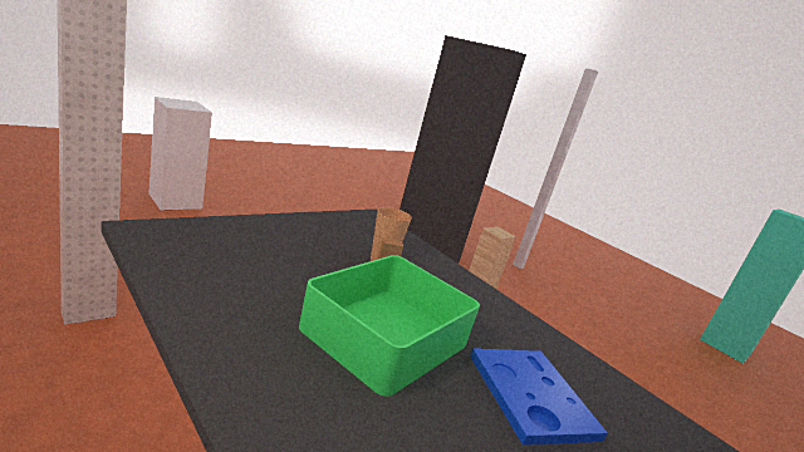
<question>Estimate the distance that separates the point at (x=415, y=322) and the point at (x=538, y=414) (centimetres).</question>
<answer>29</answer>
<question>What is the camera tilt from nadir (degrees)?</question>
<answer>70</answer>
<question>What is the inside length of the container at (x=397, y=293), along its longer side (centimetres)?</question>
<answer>25</answer>
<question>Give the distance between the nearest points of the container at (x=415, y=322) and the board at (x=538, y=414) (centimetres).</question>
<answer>2</answer>
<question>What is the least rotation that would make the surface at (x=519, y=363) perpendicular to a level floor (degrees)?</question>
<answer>90</answer>
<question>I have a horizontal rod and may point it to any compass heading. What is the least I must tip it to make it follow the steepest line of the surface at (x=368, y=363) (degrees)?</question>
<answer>90</answer>
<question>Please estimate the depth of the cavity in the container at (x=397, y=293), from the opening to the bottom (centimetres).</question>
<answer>9</answer>
